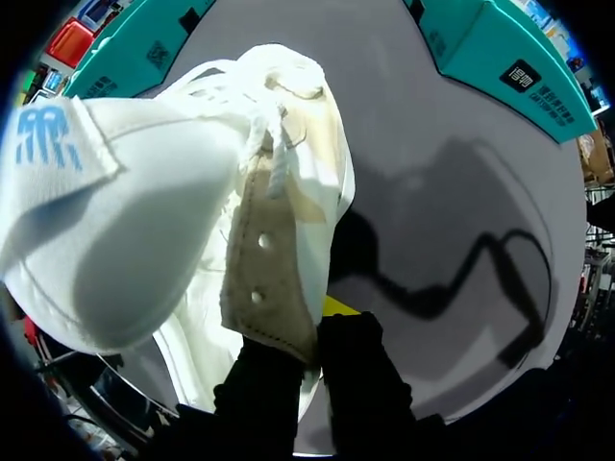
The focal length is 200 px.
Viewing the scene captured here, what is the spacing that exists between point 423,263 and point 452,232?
4.4 cm

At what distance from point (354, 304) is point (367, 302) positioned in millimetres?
13

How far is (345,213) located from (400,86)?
158 mm

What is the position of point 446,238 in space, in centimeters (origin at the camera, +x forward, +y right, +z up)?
(16.8, 13.2, -1.8)

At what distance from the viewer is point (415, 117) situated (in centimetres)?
17.3

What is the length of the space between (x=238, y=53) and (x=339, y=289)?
0.31m

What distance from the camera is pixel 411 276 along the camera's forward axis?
0.17m

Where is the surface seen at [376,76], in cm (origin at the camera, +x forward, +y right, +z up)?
(17.7, 7.2, 16.1)

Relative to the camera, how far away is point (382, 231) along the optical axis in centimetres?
17.4

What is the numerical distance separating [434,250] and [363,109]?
15.5 cm

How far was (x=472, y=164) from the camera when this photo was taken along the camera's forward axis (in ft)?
0.55

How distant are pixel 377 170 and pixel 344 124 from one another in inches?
2.15

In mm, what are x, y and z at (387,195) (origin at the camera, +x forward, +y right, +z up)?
(174, 68, 23)

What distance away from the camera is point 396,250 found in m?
0.17

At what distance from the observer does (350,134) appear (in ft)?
0.58

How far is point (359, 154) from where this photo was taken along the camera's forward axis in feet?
0.58

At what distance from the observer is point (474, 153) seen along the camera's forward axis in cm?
16.7

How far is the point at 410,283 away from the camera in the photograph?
170 millimetres
